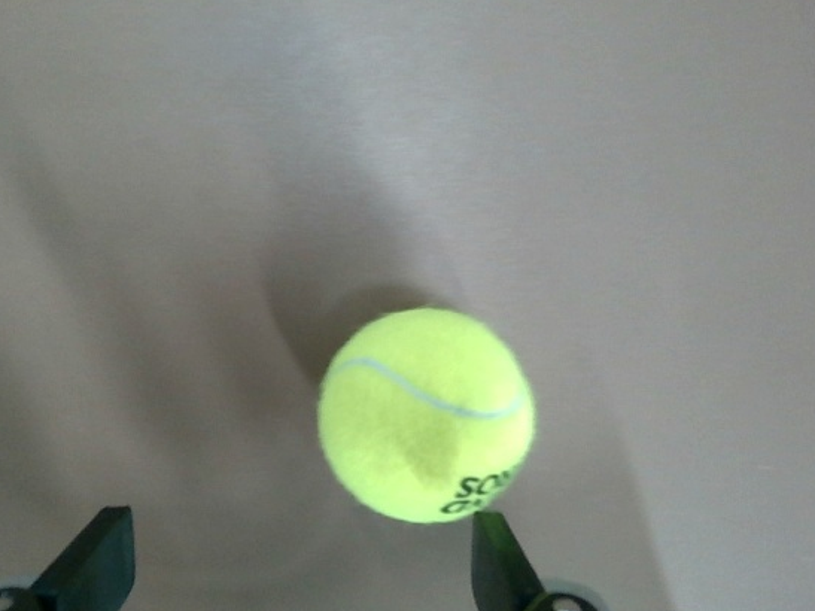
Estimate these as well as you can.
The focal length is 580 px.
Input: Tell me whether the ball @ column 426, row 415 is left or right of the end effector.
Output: right
